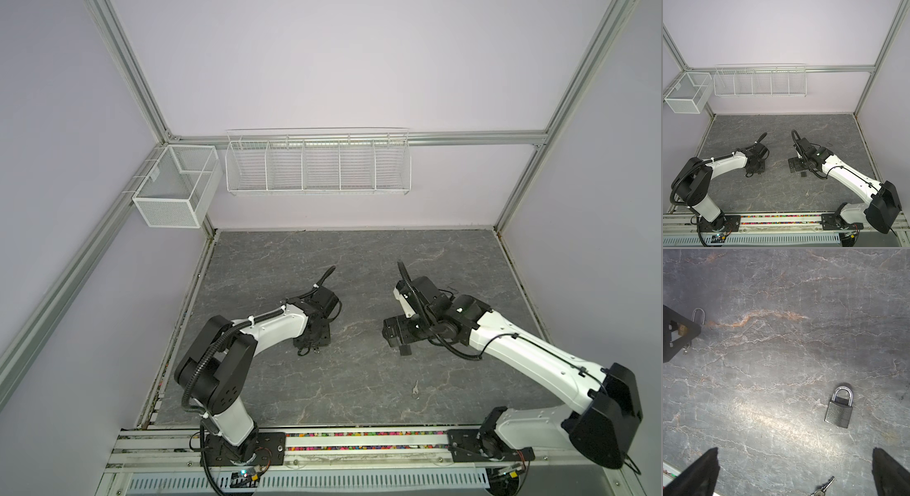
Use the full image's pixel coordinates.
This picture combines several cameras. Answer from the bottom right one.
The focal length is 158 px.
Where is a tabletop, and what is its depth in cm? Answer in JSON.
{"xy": [908, 330], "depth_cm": 20.3}
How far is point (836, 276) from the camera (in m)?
0.22
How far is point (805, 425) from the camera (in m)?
0.23
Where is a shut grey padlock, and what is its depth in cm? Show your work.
Position in the image: (838, 413)
Edges: (828, 402), (852, 409)
Size in the image = sqrt((852 - 828)^2 + (409 - 402)^2) = 25 px
Physical size: about 3.2 cm
Depth = focal length * physical size / size in the image = 158 * 3.2 / 25 = 20.2 cm
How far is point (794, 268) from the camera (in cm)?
23.1
